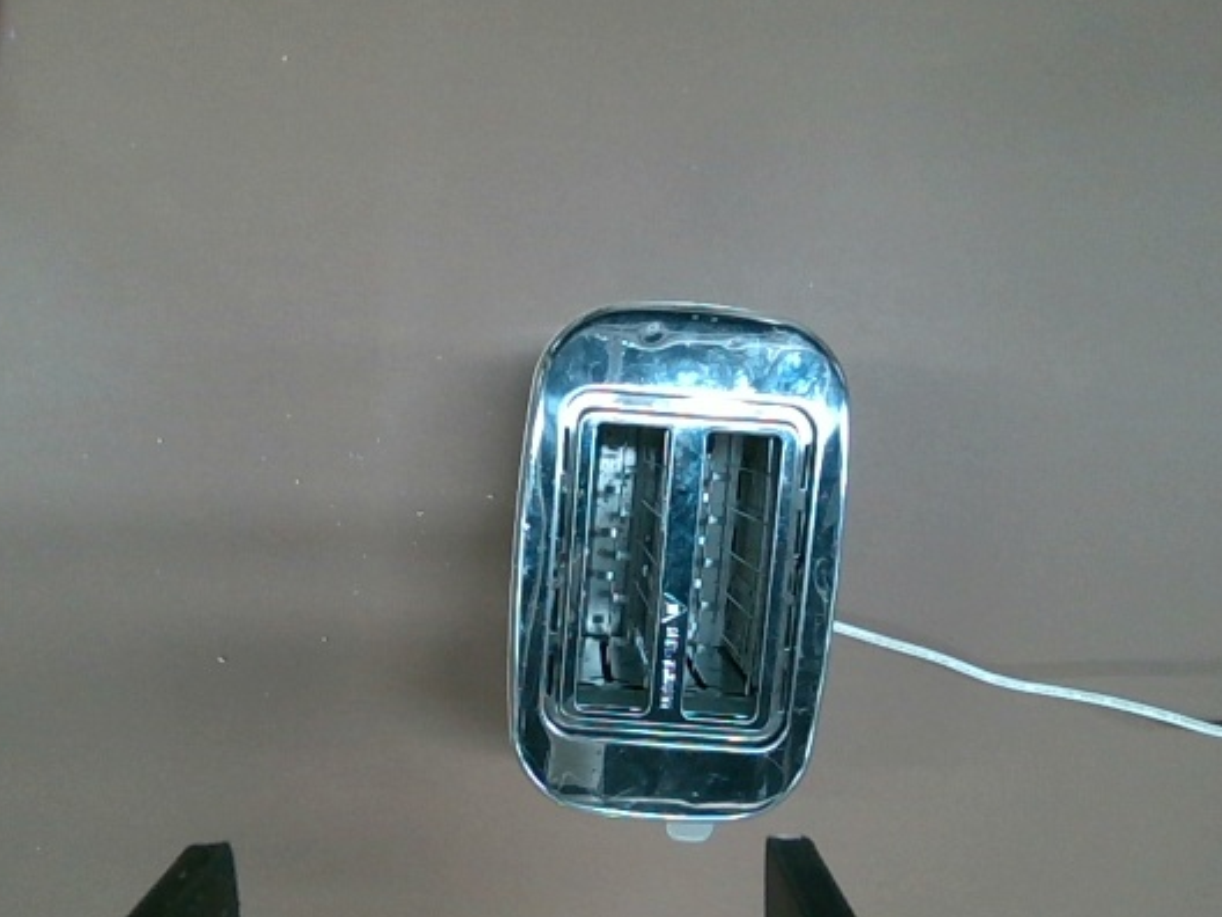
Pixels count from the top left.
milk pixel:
No milk visible
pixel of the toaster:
(676, 577)
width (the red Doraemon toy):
Not found
